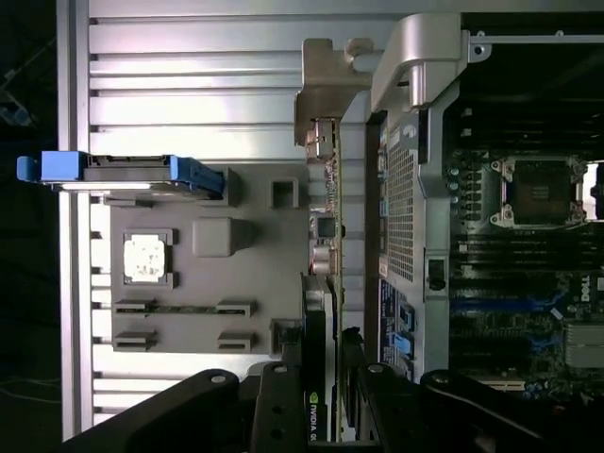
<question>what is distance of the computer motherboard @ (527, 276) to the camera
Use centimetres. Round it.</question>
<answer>38 centimeters.</answer>
